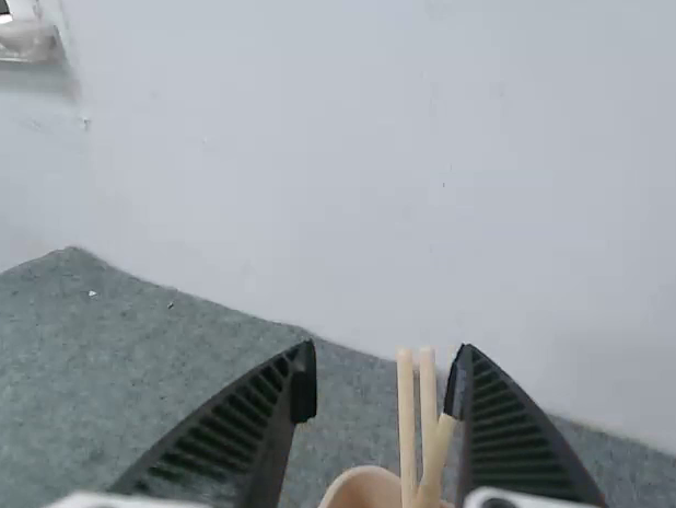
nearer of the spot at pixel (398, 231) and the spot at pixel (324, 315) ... the spot at pixel (398, 231)
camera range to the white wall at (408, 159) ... 37.2 cm
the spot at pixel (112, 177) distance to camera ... 54.6 cm
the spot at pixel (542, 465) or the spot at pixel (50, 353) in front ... the spot at pixel (542, 465)
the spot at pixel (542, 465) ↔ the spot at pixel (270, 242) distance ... 41.5 cm
